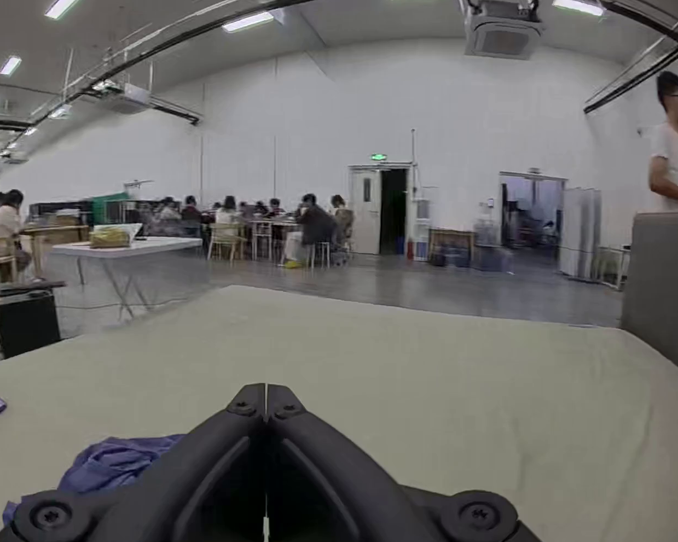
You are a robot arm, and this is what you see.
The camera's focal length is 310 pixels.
Question: What depth does the camera see the point at 498,338 at? A rough figure will do.
Answer: 1.0 metres

Question: Quick one: depth of the point at 530,234? A rough figure will do.
Answer: 7.1 metres

Question: distance camera the point at 215,191
A rough figure will do.
Answer: 8.2 metres

Question: Tell me how far into the scene the point at 361,67 sits, measured from the camera. A rough figure will do.
Answer: 6.7 metres

Question: What's the range from the camera to the point at 207,308? A rough figure will do.
Answer: 1.1 metres

Question: what is distance of the point at 320,187 to the camera
A rough figure will do.
Answer: 7.5 metres

